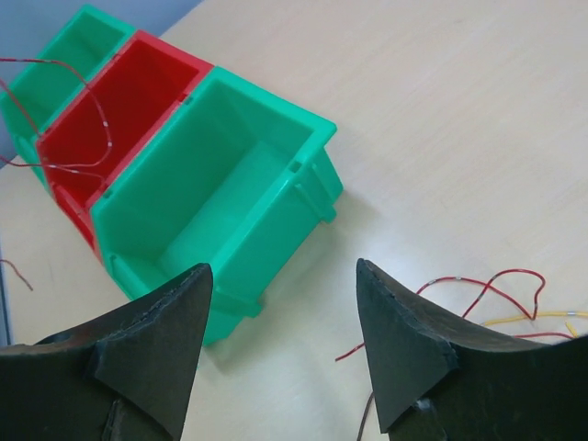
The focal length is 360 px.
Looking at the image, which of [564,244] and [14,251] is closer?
[564,244]

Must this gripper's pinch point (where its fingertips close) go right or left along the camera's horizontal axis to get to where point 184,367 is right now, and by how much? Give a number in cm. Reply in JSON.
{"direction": "left", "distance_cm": 3.0}

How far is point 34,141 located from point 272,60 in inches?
9.18

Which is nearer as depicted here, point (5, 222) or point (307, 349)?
point (307, 349)

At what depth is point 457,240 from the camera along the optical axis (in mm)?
237

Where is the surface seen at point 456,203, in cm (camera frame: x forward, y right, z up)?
(24.7, 10.9, 1.3)

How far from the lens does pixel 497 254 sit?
225 mm

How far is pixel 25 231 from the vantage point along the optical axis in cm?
40.5

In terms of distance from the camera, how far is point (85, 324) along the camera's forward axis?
0.280ft

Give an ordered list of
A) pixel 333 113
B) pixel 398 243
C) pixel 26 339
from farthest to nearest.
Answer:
1. pixel 26 339
2. pixel 333 113
3. pixel 398 243

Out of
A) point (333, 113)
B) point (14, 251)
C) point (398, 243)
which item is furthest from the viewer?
point (14, 251)

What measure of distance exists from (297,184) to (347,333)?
10.5 cm

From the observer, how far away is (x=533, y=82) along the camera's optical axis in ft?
0.854

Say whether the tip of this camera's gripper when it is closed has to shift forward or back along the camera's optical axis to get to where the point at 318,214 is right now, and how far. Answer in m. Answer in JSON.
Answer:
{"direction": "forward", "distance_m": 0.105}

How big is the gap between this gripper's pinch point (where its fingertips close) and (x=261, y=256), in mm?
85

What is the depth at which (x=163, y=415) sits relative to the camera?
0.097 m

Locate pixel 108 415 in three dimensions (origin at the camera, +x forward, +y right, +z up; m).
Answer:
(0.069, -0.036, -0.037)

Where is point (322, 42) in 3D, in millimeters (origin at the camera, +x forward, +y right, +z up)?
(352, 26, 176)

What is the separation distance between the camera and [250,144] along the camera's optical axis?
321mm

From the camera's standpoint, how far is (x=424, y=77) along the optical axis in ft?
0.970

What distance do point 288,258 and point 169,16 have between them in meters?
0.412

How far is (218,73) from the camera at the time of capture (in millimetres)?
265

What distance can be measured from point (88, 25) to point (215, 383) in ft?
1.274

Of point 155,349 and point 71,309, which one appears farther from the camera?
point 71,309

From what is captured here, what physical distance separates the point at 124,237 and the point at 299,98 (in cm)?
19.3

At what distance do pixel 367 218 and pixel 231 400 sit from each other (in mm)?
160

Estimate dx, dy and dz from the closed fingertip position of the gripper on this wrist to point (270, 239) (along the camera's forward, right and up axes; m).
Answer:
(0.081, -0.011, 0.009)
